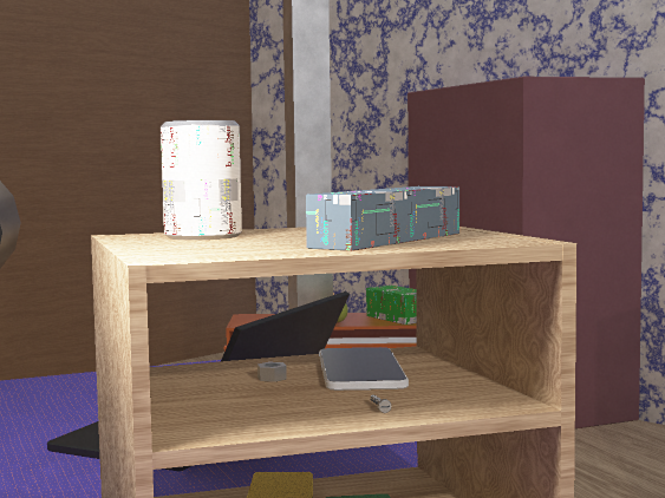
Question: How far would I have to move to get from the point at (243, 398) to the phone at (362, 368) in a straight line, in millimetres? No need to be exact. Digits only.
Answer: 134

Question: How far into the scene is the box at (380, 216), counting from the camera, in millimetres? No need to be exact. Digits only.
Answer: 815

Question: Calculate the distance from the box at (380, 216) to the can at (201, 179). (Unit: millimetres) No need to be exact. Digits only.
Answer: 183

Question: Is the can at (201, 179) farther from the camera than the point at (278, 469), or is it the other way around?
Answer: point at (278, 469)

Question: Would the point at (385, 296) be farther from the viewpoint than the phone at (362, 368)?
Answer: yes

Question: Which is nearest the camera out of the point at (11, 431) and the point at (243, 398)?
Answer: point at (243, 398)

